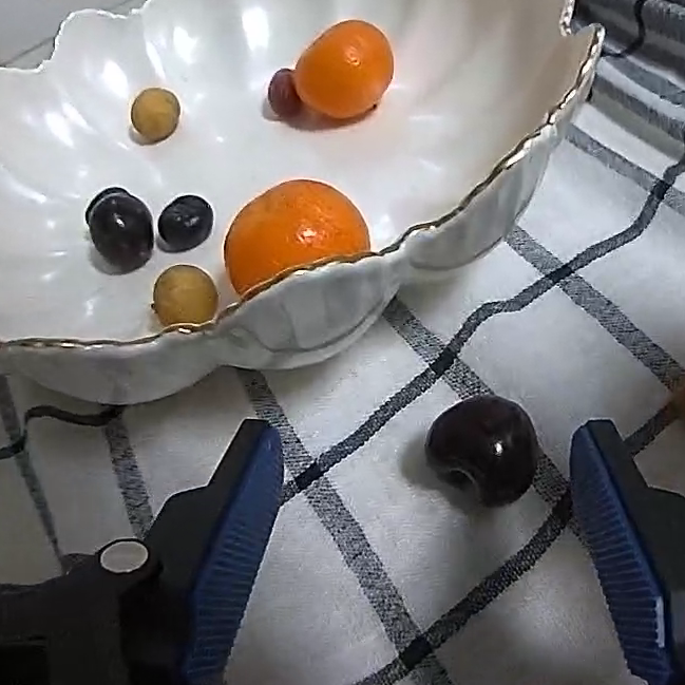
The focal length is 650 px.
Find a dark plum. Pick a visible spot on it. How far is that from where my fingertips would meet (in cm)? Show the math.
Where the fingertips would meet: at (423, 435), depth ~ 13.1 cm
Dark plum: at (481, 450), depth ~ 15.3 cm
Ahead = object depth - fingertip depth = 15.3 - 13.1 = 2.2 cm
Right of the fingertips ~ 1.4 cm
Down from the fingertips ~ 1.0 cm
Distance = sqrt(ahead**2 + right**2 + down**2) = sqrt(2.2**2 + 1.4**2 + 1.0**2) = 2.8 cm
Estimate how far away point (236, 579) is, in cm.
8.2
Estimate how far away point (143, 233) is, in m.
0.234
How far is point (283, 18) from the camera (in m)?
0.334
